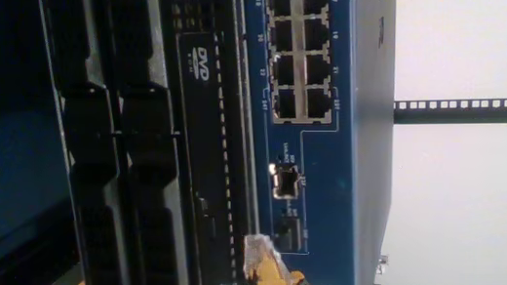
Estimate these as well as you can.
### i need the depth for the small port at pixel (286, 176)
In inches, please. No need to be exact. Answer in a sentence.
The distance from the camera to the small port at pixel (286, 176) is 10 in.

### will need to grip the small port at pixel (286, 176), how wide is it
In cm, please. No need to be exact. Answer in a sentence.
Side to side, the width of the small port at pixel (286, 176) is about 1 cm.

